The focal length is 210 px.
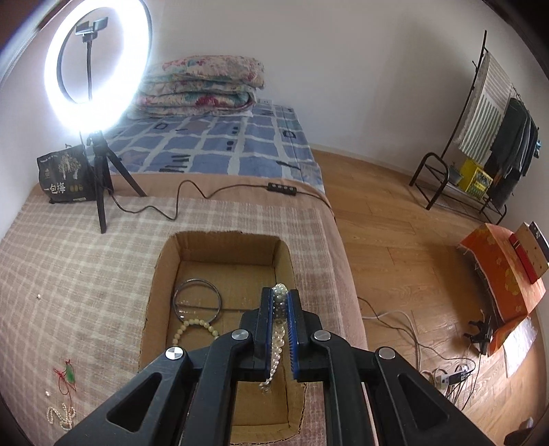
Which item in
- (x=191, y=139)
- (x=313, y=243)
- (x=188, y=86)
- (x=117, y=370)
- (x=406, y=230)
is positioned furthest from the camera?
(x=406, y=230)

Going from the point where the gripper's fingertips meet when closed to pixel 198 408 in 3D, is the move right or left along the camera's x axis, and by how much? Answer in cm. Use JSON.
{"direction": "left", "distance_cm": 2.3}

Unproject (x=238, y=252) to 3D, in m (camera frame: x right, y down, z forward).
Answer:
(-0.057, 0.021, 0.316)

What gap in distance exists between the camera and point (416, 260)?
2.990 feet

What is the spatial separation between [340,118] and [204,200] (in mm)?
1396

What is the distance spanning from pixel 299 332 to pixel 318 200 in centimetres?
44.8

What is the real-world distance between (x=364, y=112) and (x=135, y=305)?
172.9cm

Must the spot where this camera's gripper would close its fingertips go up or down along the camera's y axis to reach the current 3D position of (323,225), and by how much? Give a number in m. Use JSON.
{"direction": "up", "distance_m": 0.064}

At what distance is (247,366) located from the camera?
6.6cm

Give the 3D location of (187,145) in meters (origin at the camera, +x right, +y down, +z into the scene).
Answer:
(-0.310, -0.325, 0.644)

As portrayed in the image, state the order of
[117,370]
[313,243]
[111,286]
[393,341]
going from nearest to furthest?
[117,370]
[111,286]
[313,243]
[393,341]

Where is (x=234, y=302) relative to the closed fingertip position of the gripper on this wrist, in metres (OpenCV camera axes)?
(-0.061, 0.054, 0.157)

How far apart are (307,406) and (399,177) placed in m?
1.87

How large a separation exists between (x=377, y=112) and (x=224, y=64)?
118.7 cm

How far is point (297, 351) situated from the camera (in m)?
0.07

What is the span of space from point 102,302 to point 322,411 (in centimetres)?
36.0

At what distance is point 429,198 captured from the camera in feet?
4.61

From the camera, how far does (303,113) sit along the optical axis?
1.34 metres

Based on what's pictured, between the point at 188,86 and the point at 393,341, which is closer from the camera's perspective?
the point at 393,341

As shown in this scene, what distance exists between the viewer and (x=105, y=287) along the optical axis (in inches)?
10.08

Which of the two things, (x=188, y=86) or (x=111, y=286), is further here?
(x=188, y=86)

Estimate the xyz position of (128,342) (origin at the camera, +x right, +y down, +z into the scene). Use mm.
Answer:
(-206, 145, 213)

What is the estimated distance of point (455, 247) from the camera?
1068 mm

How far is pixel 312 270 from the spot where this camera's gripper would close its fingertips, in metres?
0.23

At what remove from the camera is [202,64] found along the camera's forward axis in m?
0.68

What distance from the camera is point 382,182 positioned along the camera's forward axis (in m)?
1.41

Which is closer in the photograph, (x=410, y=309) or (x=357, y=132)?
(x=410, y=309)
